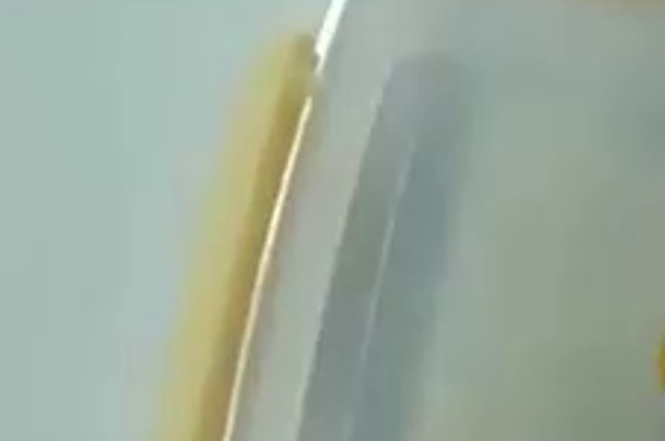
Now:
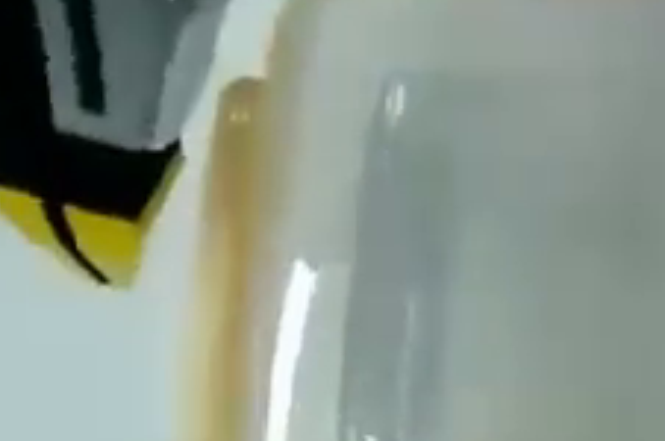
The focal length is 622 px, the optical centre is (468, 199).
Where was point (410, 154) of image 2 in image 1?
[428, 146]
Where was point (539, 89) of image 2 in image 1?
[563, 104]
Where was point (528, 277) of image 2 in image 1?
[531, 283]
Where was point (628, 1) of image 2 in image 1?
[655, 36]
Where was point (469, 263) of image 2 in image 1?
[475, 261]
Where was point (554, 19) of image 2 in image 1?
[585, 39]
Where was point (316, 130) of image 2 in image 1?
[334, 106]
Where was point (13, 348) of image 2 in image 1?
out of view
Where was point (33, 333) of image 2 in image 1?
out of view
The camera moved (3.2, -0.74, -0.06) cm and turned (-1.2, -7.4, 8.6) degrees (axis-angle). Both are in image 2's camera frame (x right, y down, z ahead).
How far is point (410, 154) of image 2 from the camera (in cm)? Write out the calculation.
In image 1: (428, 146)
Lens distortion: small
Without the rotation = (428, 146) rotated by (1.2, 7.4, -8.6) degrees = (500, 133)
Parallax in x = 500 - 410 = 90 px
Pixels from centre = 500 - 468 = 32 px
Depth = (focal length * move right - pixels from centre * move ahead) / parallax = (622 * 3.2 - 32 * (-0.06)) / 90 = (1990.4 - (-1.92)) / 90 = 1992.32 / 90 = 22.1 cm
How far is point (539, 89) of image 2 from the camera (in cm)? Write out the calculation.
In image 1: (563, 104)
Lens distortion: small
Without the rotation = (563, 104) rotated by (1.2, 7.4, -8.6) degrees = (631, 68)
Parallax in x = 631 - 539 = 92 px
Pixels from centre = 631 - 468 = 163 px
Depth = (focal length * move right - pixels from centre * move ahead) / parallax = (622 * 3.2 - 163 * (-0.06)) / 92 = (1990.4 - (-9.78)) / 92 = 2000.18 / 92 = 21.7 cm
